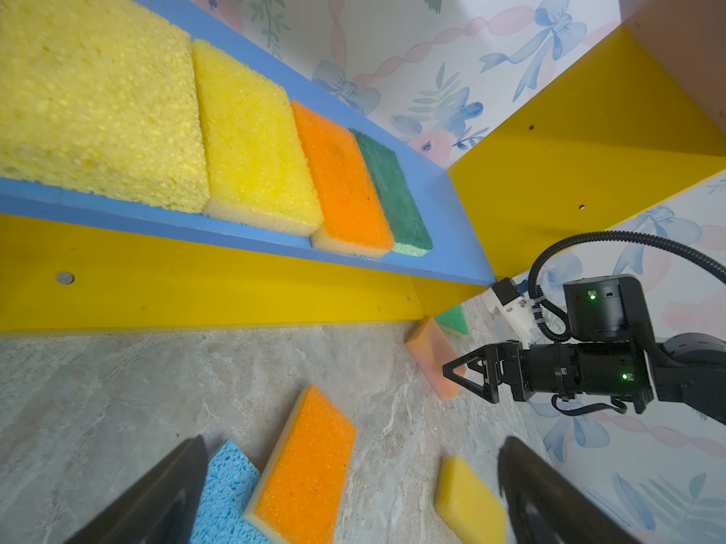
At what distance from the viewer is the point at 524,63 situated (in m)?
0.633

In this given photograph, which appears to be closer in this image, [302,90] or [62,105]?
[62,105]

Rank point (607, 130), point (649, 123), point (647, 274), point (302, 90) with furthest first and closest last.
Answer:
point (647, 274) > point (607, 130) > point (649, 123) > point (302, 90)

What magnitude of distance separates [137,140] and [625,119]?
1.591ft

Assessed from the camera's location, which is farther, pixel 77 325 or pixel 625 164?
pixel 625 164

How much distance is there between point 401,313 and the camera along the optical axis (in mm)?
486

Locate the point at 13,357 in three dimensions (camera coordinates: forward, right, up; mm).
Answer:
(183, -222, -51)

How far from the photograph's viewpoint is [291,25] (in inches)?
18.58

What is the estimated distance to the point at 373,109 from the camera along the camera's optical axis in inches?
24.64

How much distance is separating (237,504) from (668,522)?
78.9 centimetres

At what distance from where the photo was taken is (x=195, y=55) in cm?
18.3

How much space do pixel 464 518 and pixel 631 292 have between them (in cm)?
30.5

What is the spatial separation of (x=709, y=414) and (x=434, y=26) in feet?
1.967

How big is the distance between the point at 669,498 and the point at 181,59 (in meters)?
0.931

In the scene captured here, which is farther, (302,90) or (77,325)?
(302,90)

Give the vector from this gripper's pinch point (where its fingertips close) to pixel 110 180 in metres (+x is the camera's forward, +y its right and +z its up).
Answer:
(0.030, -0.100, 0.089)

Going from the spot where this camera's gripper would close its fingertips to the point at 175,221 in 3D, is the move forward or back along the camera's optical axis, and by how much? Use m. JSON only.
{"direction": "forward", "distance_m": 0.054}

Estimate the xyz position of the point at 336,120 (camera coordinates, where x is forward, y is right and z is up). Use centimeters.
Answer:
(31.6, -2.8, 14.6)

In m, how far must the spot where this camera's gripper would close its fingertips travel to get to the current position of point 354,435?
0.243

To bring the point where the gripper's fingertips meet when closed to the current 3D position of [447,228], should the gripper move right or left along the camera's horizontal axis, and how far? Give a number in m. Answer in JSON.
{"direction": "right", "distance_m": 0.113}

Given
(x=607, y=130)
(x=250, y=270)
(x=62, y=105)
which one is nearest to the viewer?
(x=62, y=105)

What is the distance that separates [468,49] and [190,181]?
2.032 ft

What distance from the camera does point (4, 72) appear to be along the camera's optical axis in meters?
0.109

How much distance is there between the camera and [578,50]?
2.103ft

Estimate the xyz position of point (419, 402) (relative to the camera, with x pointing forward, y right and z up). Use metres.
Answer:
(0.437, 0.080, -0.176)

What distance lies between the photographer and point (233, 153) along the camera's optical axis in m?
0.168

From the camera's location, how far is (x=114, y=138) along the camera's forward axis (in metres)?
0.127
